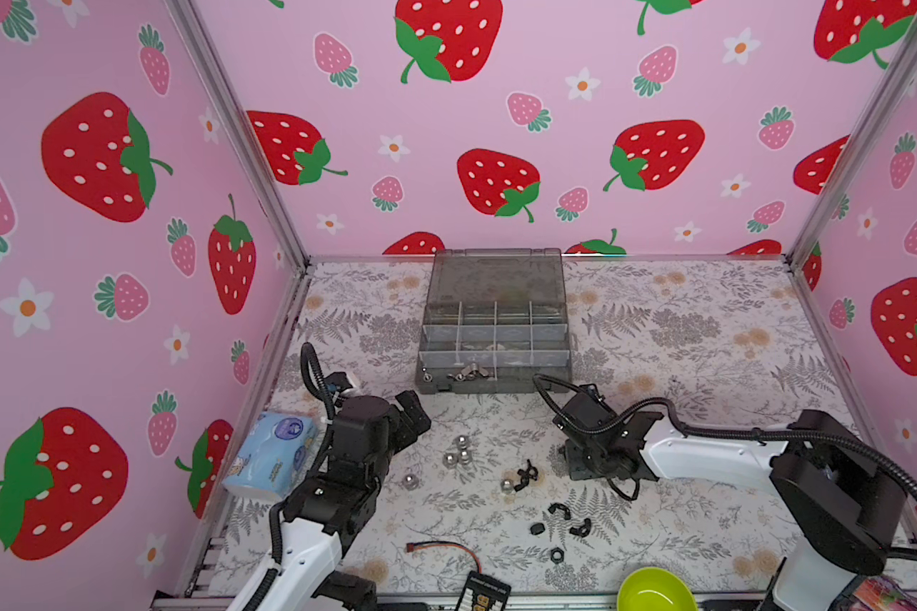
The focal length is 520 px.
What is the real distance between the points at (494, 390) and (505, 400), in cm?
2.9
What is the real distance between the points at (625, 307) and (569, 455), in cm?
41.6
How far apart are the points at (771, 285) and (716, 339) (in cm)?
22.4
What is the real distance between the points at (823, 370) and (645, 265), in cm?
42.8
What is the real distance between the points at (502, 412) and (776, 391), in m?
0.533
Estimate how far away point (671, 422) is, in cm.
62.3
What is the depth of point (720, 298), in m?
1.165
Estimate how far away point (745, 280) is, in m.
1.201
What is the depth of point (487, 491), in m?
0.887
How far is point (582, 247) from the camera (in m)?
1.252
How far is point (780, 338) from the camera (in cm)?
109.1
